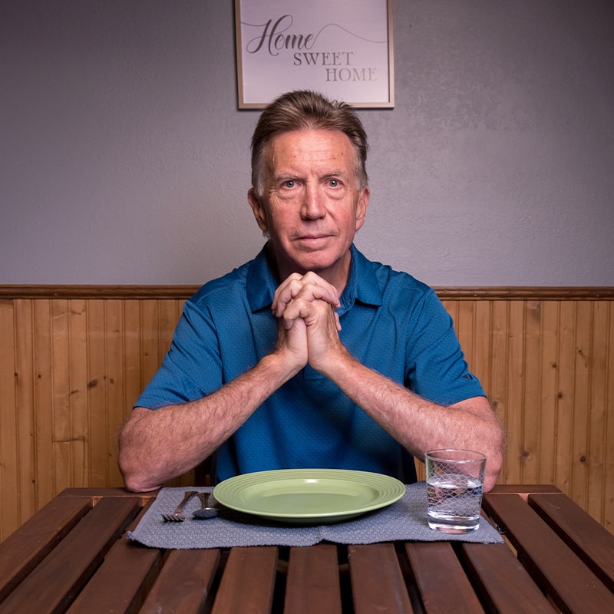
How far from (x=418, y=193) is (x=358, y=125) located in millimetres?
928

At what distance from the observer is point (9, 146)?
2604 mm

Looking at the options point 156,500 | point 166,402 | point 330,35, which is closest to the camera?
point 156,500

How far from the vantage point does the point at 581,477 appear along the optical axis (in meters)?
2.71

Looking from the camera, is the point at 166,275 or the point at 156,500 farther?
the point at 166,275

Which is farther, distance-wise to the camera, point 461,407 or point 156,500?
point 461,407

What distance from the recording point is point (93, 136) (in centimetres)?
260

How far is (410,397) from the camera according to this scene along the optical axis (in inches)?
55.2

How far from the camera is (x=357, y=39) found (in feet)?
8.36

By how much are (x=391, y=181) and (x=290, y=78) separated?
19.8 inches

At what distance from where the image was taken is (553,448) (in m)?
2.71

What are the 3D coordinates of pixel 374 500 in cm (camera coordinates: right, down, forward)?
(10, 29, 111)

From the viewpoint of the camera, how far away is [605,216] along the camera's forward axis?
265 cm

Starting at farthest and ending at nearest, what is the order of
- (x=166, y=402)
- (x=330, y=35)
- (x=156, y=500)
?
(x=330, y=35), (x=166, y=402), (x=156, y=500)

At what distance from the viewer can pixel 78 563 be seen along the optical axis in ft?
3.04

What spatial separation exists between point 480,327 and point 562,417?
1.48 ft

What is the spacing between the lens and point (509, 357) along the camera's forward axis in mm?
2691

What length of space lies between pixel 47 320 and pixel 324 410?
1.43 meters

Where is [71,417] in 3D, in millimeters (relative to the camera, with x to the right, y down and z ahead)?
(-849, 400, 2678)

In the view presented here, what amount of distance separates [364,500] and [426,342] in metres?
0.60

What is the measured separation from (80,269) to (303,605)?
80.8 inches

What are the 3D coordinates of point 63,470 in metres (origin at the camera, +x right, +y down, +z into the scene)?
(-0.88, 0.59, 2.69)
